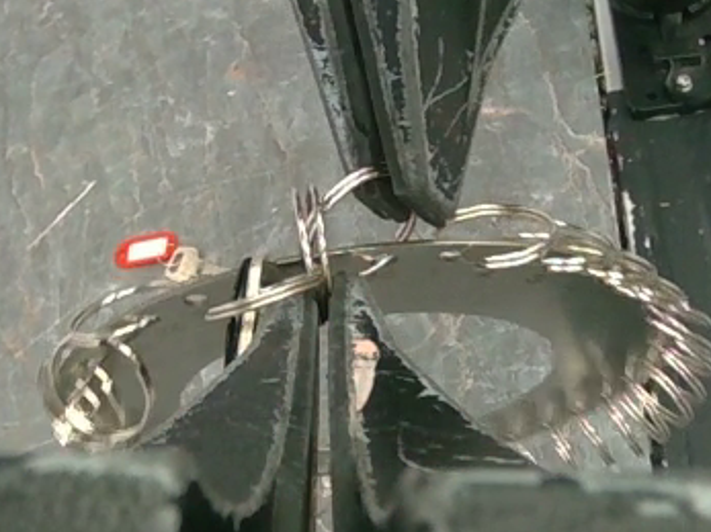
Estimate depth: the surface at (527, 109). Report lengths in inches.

Roughly 22.6 in from the viewpoint.

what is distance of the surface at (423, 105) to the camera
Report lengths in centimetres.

Somewhere near 13.0 cm.

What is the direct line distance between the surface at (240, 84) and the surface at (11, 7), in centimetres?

Looks like 30.4 cm.

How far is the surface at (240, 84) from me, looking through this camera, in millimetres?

The surface at (240, 84) sits about 665 mm away.

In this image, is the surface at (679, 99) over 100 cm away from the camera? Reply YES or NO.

NO

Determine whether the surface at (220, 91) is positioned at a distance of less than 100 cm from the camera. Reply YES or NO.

YES

